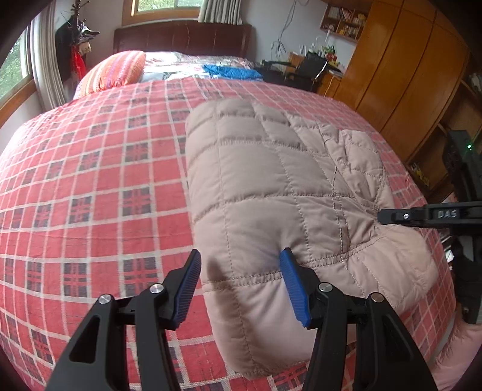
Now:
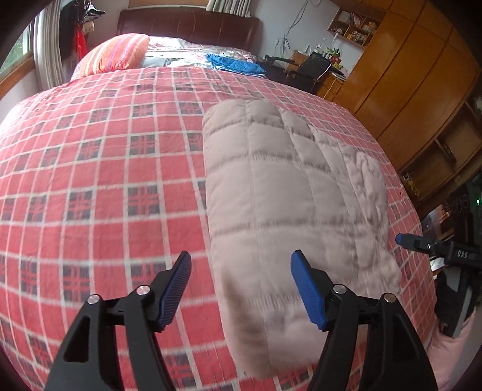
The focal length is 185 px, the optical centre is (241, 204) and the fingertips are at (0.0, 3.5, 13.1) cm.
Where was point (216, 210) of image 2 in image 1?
[193, 198]
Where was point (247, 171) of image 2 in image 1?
[215, 156]
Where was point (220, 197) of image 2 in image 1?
[195, 185]
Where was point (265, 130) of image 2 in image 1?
[234, 120]
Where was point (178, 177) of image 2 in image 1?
[168, 178]
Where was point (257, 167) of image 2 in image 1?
[224, 151]
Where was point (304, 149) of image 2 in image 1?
[275, 131]
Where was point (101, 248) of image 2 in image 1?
[97, 246]
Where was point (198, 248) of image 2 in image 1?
[187, 243]
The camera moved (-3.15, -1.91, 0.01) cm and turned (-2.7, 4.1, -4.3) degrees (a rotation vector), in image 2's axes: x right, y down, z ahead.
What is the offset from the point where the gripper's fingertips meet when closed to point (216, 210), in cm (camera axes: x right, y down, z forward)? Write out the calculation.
Match in image 1: (193, 198)
Lens distortion: small
Corrected for the turn = (193, 198) rotated by (2.7, -4.1, 4.3) degrees = (179, 185)
Parallax in x = 179 - 216 = -37 px
Pixels from centre = 179 - 241 = -62 px
Depth = (focal length * move right - pixels from centre * move ahead) / parallax = (185 * (-3.15) - (-62) * 0.01) / (-37) = (-582.75 - (-0.62)) / (-37) = -582.13 / (-37) = 15.7 cm
Right of the camera = (x - centre x) * depth / focal length = (216 - 241) * 15.7 / 185 = -2.1 cm
Down from the camera = (y - centre y) * depth / focal length = (210 - 204) * 15.7 / 185 = 0.5 cm
From the fingertips = (right, down, depth) - fingertips = (-2.1, 0.5, 15.7) - (0.0, 3.5, 13.1) = (-2.1, -3.0, 2.6) cm
Between the fingers? no
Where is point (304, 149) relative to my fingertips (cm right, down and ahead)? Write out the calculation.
Match in image 1: (275, 131)
Lens distortion: too large to triangulate
Estimated depth ≈ 19.2 cm
Right of the camera ≈ 7.1 cm
Down from the camera ≈ -6.2 cm
From the fingertips = (right, down, depth) - fingertips = (7.1, -6.2, 19.2) - (0.0, 3.5, 13.1) = (7.1, -9.7, 6.1) cm
Between the fingers? no
